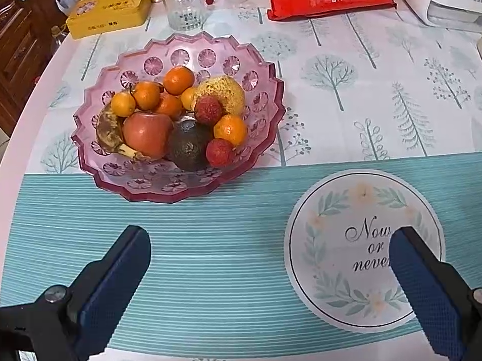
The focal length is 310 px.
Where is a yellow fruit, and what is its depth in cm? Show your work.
Location: (224, 93)
Edge pixels: (193, 89), (245, 98)
Size in pixels = √((245 − 193)² + (98 − 89)²) = 53 px
True size ≈ 6.7 cm
Depth = focal length × true size / size in pixels = 310 × 6.7 / 53 = 39.2 cm
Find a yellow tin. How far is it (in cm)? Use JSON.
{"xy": [108, 10], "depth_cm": 54.9}
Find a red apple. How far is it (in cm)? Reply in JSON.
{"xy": [146, 133], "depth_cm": 35.5}
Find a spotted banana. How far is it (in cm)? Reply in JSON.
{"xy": [108, 130], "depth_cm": 34.8}
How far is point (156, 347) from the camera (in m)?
0.27
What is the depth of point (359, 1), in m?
0.58
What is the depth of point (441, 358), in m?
0.25
